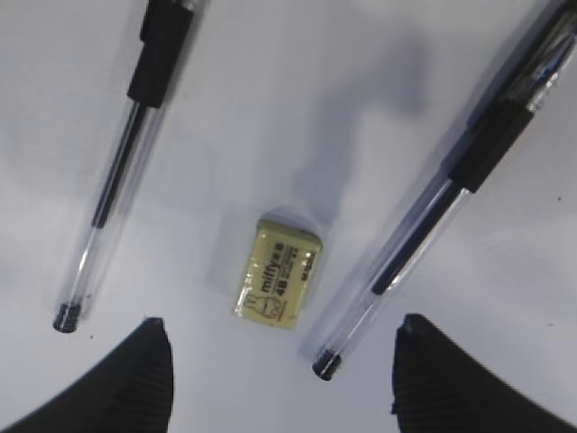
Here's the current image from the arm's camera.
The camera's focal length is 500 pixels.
How far does the arm still need to advance before the fingertips are even with the pen at x=493, y=132? In inches, please. Roughly is fine.
2 inches
What's the left-right separation from the fingertips to the pen at x=493, y=132? In inches, please. Roughly is fine.
right 3 inches
To point directly at the pen at x=493, y=132, which way does the arm need to shift in the wrist camera view, upward or downward?
up
